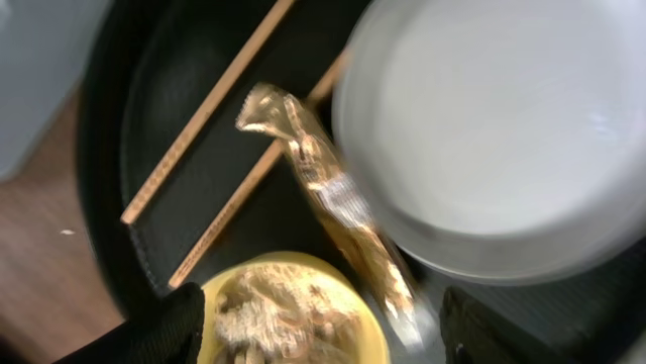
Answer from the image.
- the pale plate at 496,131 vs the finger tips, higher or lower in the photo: higher
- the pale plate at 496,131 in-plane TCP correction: 4 in right and 1 in up
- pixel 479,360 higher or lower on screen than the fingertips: lower
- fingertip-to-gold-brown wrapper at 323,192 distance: 4 in
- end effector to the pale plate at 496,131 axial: 5 in
